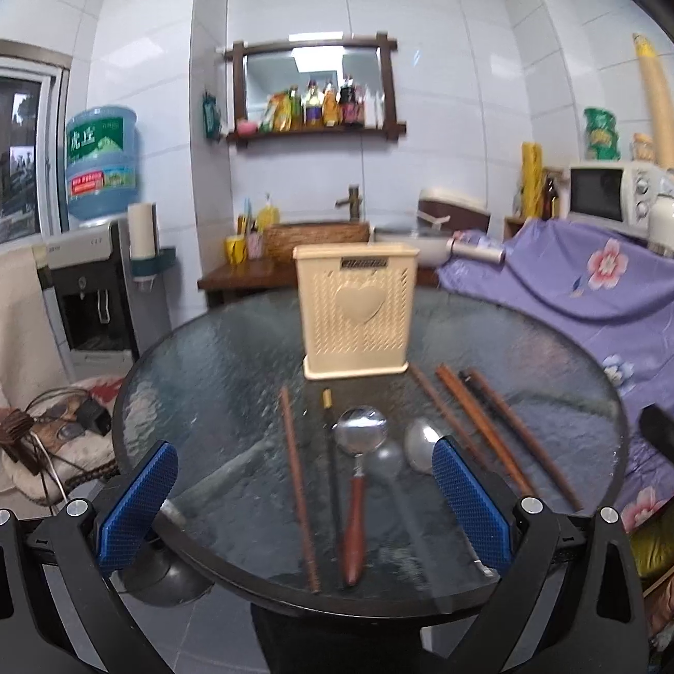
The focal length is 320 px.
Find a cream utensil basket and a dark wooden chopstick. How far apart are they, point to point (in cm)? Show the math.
Cream utensil basket: pixel (353, 289), depth ≈ 35.1 cm
Dark wooden chopstick: pixel (472, 377), depth ≈ 37.4 cm
Difference in the image plane ≈ 19.3 cm
Depth difference = 37.4 - 35.1 = 2.3 cm
Straight-line distance = sqrt(difference in the image plane^2 + depth difference^2) = sqrt(19.3^2 + 2.3^2) = 19.4 cm
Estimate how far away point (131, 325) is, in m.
0.907
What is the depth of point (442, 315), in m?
0.595
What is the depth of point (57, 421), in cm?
47.5
